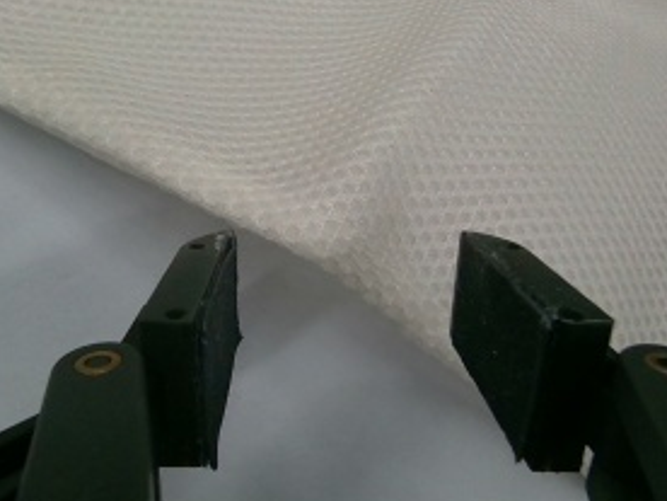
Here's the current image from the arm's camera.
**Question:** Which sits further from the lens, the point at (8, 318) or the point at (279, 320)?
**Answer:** point at (279, 320)

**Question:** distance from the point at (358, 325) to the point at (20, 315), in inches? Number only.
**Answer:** 3.2

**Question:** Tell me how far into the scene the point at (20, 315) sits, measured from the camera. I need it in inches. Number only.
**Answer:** 4.5

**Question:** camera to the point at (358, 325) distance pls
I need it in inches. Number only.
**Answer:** 5.5

